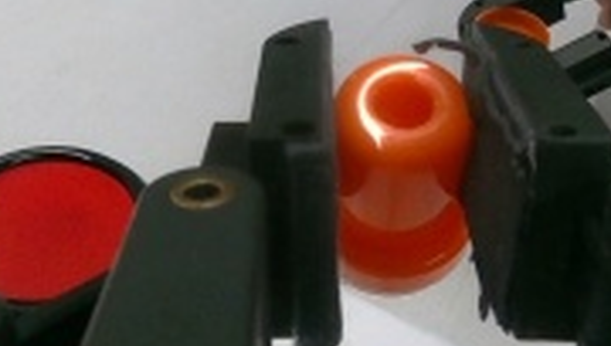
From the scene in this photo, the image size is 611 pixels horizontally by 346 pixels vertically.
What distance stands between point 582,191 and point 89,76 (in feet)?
0.842

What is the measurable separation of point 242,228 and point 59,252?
17.2 cm

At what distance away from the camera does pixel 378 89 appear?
0.087 metres

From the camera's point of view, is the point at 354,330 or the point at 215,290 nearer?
the point at 215,290

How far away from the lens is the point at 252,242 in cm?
6.6

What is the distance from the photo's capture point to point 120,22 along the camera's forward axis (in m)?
0.328

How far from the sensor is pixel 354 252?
0.333 feet

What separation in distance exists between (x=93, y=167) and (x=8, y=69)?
0.246 ft

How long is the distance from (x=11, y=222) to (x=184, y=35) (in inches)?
5.09

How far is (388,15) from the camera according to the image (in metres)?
0.365

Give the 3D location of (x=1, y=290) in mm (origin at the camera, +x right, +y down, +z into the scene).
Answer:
(-85, 33, 212)

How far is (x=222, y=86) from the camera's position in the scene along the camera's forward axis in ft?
1.009

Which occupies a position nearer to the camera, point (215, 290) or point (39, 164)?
point (215, 290)

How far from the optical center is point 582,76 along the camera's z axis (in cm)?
23.5

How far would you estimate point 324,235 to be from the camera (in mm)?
79

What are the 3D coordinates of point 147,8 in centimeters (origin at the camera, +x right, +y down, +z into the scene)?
(-7.1, -7.5, 33.8)

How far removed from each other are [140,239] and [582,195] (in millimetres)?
43

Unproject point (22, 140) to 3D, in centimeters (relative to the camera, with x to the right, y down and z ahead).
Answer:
(-10.1, -1.2, 26.9)

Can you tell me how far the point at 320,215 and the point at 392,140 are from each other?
1.4cm

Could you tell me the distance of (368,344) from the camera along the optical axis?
0.759 feet
